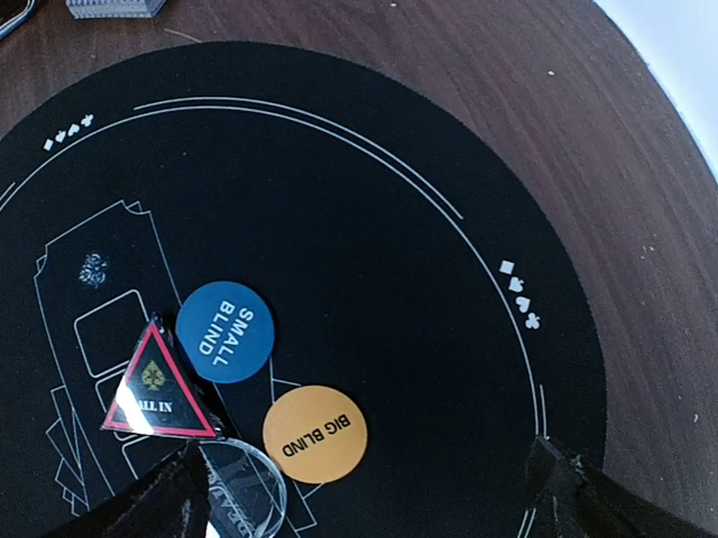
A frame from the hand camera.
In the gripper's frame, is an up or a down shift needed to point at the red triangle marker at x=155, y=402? down
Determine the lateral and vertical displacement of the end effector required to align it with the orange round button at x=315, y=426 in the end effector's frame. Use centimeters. 2.4 centimeters left, 4.7 centimeters down
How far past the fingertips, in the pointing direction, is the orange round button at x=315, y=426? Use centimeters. 5.9 centimeters
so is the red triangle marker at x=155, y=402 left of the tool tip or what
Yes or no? yes
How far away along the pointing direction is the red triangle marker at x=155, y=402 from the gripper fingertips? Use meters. 0.050 meters
